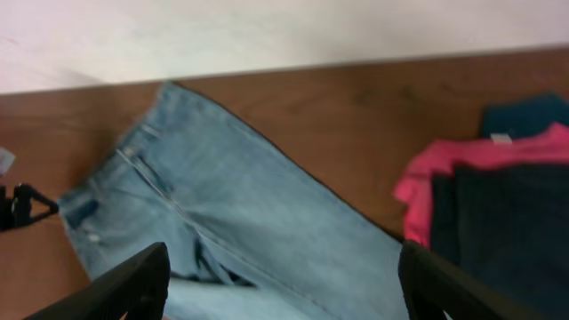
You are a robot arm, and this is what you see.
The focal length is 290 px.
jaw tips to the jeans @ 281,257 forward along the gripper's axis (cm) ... 32.3
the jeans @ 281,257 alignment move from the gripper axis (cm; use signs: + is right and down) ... (-0.3, 30.2)
